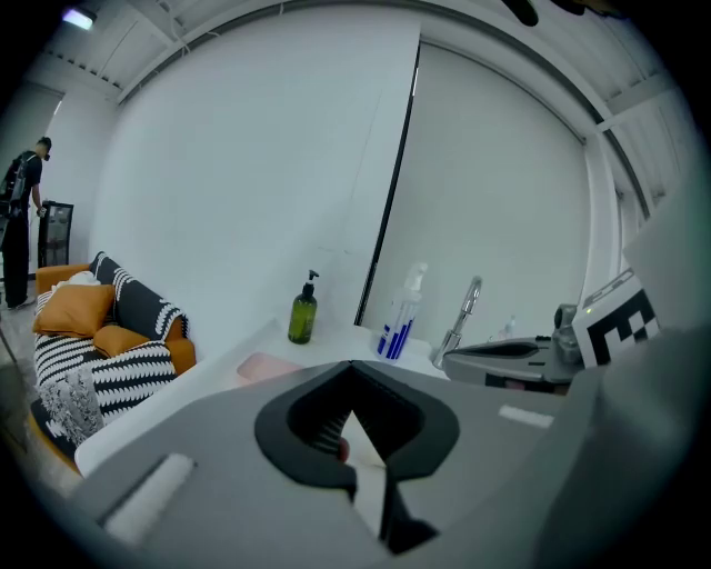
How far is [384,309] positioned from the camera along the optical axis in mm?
625

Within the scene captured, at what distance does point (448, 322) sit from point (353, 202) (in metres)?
0.578

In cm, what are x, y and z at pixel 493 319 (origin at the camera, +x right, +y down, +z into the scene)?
(63.6, 17.0, 60.6)

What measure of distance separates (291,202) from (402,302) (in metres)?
0.402

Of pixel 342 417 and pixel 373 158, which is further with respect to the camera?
pixel 373 158

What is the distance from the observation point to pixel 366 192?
0.423 m

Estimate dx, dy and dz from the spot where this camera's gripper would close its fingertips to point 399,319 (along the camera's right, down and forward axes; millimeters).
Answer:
(100, 32, 252)

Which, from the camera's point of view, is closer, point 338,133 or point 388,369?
point 388,369

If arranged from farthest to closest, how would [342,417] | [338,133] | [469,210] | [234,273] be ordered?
[469,210], [234,273], [338,133], [342,417]

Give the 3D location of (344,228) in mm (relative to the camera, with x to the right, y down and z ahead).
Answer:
(-17, -143, 439)

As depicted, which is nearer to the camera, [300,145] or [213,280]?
[300,145]

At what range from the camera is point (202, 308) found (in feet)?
1.662

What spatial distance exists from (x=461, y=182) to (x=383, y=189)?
1.356 feet

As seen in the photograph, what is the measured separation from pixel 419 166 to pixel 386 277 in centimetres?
46.4

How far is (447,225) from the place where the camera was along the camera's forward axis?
577 mm

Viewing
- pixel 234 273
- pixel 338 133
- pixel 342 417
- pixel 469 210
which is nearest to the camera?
pixel 342 417

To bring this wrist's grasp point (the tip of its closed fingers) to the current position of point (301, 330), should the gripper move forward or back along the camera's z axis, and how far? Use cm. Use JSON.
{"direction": "forward", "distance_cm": 28.5}

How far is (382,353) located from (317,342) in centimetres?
17.1

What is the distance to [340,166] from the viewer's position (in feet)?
1.370

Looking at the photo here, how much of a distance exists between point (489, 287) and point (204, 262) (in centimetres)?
111.3

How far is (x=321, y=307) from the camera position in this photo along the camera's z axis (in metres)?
0.469

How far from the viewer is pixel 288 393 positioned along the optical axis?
65 mm

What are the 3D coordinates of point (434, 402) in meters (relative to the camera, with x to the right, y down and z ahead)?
(0.035, 0.050, 0.056)

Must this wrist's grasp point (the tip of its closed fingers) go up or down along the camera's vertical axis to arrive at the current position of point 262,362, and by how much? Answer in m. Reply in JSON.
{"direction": "down", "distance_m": 0.102}

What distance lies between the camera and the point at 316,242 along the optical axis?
0.448 metres

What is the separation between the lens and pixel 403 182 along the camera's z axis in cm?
57.0

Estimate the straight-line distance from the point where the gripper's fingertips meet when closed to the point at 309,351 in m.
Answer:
0.315
